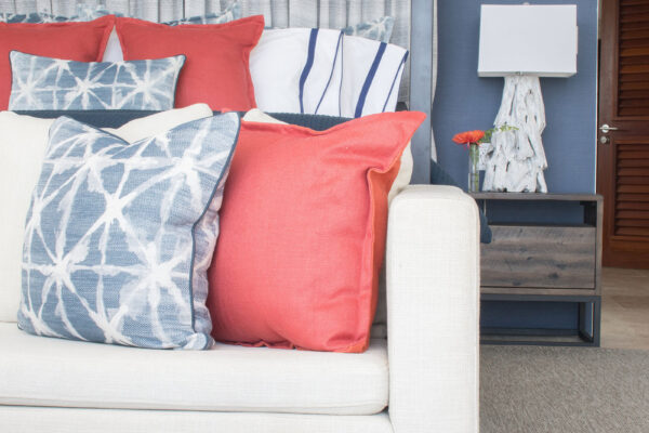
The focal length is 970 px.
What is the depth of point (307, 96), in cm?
317.8
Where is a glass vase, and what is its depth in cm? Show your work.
Pixel: (474, 168)
Edges: (473, 143), (474, 192)
Apparent span = √((474 − 473)² + (192 − 143)²) = 49 px
Physical span ≈ 19.1 cm
Distance = focal length × physical span / apparent span = 970 × 19.1 / 49 = 378.1 cm
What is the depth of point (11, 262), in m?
2.27
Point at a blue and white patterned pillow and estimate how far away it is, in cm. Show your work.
Pixel: (127, 234)
Edges: (73, 338), (183, 123)
Apparent span = √((183 − 73)² + (338 − 123)²) = 242 px
Physical span ≈ 50.6 cm
Distance = focal length × physical span / apparent span = 970 × 50.6 / 242 = 202.8 cm
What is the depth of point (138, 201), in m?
2.02
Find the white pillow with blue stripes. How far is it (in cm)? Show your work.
Pixel: (325, 73)
Edges: (250, 67), (400, 78)
Apparent span = √((400 − 250)² + (78 − 67)²) = 150 px
Physical span ≈ 49.9 cm
Distance = focal length × physical span / apparent span = 970 × 49.9 / 150 = 322.7 cm
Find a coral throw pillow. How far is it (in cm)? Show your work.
Pixel: (305, 233)
Edges: (262, 343), (351, 120)
Apparent span = √((351 − 262)² + (343 − 120)²) = 240 px
Physical span ≈ 50.3 cm
Distance = focal length × physical span / apparent span = 970 × 50.3 / 240 = 203.3 cm
